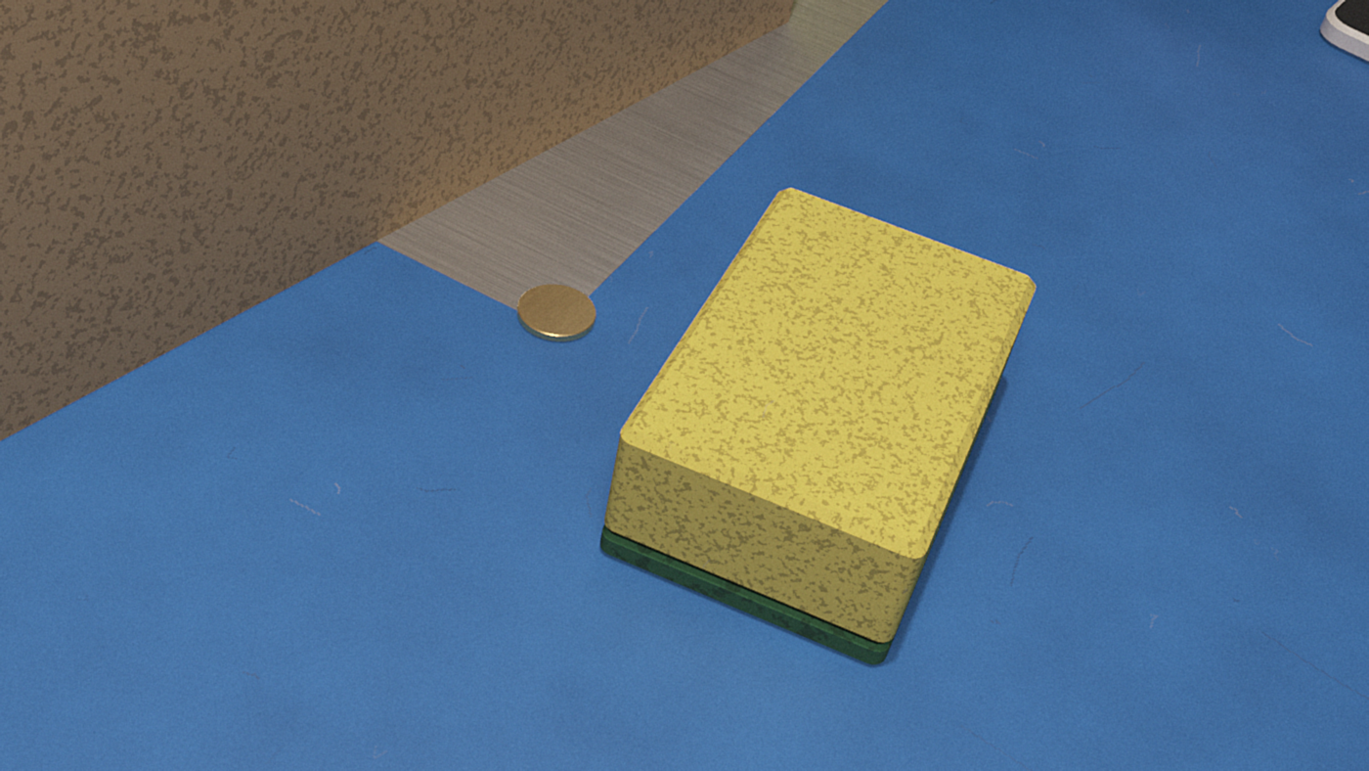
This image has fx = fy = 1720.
Q: which is nearer, the sponge at pixel (816,423) or the coin at pixel (556,312)
Tell me briefly.
A: the sponge
Q: Can you see whether the surface at (71,170) or the surface at (1261,476) is farther from the camera? Tell me briefly.
A: The surface at (1261,476), it's more distant.
Q: Let me know the depth of the surface at (311,118). Tell me briefly.
A: Looks like 14.3 inches.
Q: Measure the straight-line distance from the coin at pixel (556,312) to the sponge at pixel (816,423). Tell me briefly.
A: roughly 3.4 inches
Q: Please give distance of the surface at (96,387) from the surface at (1261,476). Tell me briefly.
A: roughly 10.1 inches
Q: For this image, determine the depth of the surface at (766,312). Tell me briefly.
A: It's 14.0 inches away.
Q: How far away from the viewer does the surface at (741,607) sit? Tell me briefly.
A: 13.3 inches, roughly.
Q: Give the depth of the surface at (622,764) relative to the camera. Tell me briefly.
A: The surface at (622,764) sits about 12.2 inches away.
